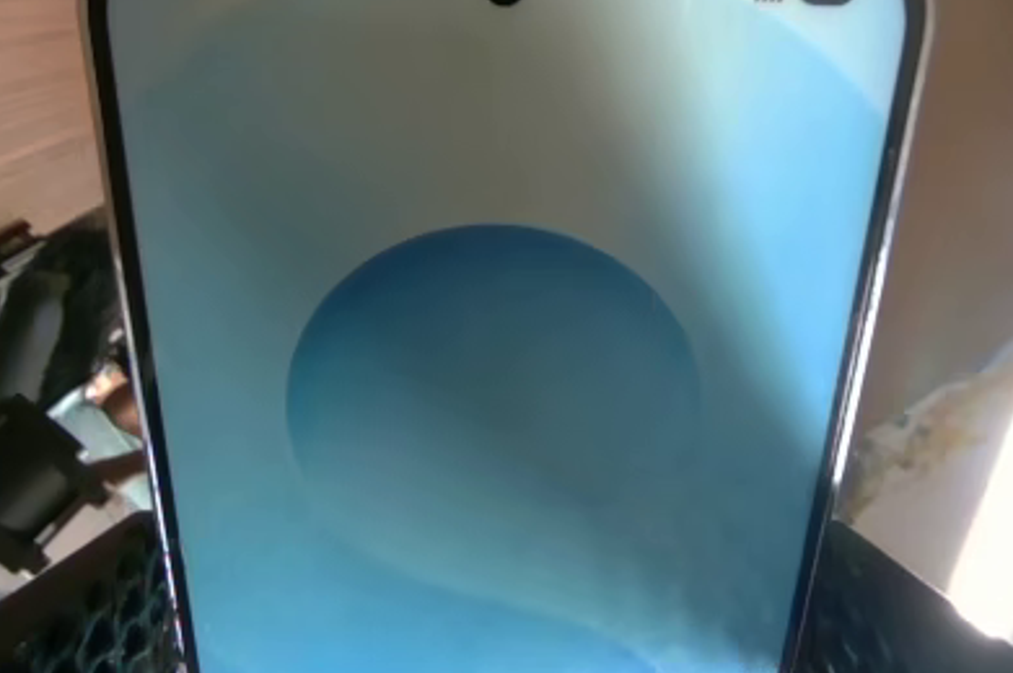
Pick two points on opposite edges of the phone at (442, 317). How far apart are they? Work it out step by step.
Physical size ~ 6.9 cm
Edges: (128, 317), (869, 317)
Size in the image = 869 - 128 = 741 px
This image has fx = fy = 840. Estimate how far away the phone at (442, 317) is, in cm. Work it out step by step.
Distance = focal length * physical size / size in the image = 840 * 6.9 / 741 = 7.8 cm
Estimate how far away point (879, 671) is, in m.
0.074
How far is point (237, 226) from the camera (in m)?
0.076
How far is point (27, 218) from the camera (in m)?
0.594
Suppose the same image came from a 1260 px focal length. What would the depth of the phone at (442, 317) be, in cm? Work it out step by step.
Distance = focal length * physical size / size in the image = 1260 * 6.9 / 741 = 11.7 cm
